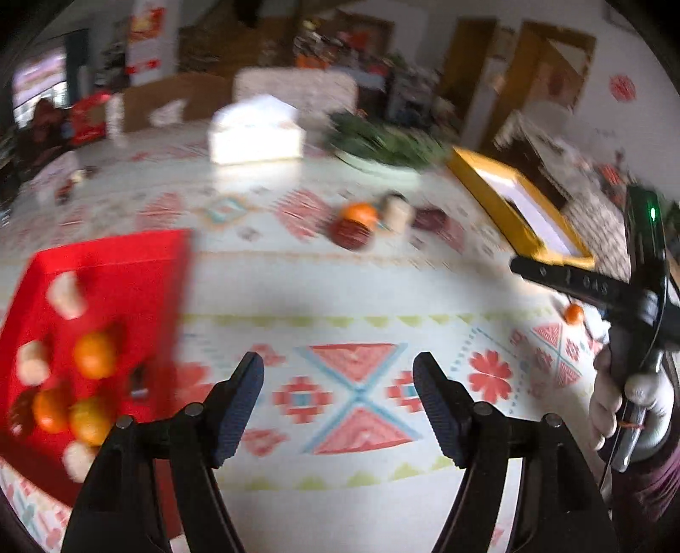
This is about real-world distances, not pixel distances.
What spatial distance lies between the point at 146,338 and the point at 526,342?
35.8 cm

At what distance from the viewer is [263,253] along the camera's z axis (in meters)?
0.242

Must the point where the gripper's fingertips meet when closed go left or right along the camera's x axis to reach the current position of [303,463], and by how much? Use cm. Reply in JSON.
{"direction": "left", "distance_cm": 2.2}

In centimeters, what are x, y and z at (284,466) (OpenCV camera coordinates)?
(-3.4, 11.1, 13.2)

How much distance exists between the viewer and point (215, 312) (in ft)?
0.632

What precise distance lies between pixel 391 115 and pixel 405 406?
162.13 inches

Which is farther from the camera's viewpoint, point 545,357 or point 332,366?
point 545,357

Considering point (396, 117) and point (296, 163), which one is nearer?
point (296, 163)

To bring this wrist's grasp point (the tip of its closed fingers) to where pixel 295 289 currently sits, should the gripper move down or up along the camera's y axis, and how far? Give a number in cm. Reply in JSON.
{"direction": "up", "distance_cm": 3.3}

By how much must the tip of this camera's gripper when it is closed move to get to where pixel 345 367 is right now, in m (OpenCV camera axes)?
(0.005, 0.024, 0.053)

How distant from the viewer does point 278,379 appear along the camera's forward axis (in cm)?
16.9

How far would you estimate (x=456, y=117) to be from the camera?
2.595 m

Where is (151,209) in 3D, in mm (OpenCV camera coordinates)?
(-239, -98, 260)

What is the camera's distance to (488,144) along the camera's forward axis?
2097 millimetres

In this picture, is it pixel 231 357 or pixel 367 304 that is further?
pixel 367 304

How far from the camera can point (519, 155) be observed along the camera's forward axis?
126.3 centimetres

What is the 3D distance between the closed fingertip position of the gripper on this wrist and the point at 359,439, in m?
0.070

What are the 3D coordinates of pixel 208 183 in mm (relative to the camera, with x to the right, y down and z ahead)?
(-180, -142, 309)

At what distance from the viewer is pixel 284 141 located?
35.3cm

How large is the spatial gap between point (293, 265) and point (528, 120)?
1893 millimetres

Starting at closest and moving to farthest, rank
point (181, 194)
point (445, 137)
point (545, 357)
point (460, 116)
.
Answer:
point (545, 357) < point (181, 194) < point (460, 116) < point (445, 137)

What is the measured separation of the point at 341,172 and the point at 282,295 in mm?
246

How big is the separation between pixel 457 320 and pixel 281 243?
18.7 centimetres

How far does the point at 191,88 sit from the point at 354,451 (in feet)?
3.241

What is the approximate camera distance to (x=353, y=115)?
1.348ft

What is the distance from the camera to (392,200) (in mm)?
279

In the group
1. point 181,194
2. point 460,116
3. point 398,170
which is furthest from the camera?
point 460,116
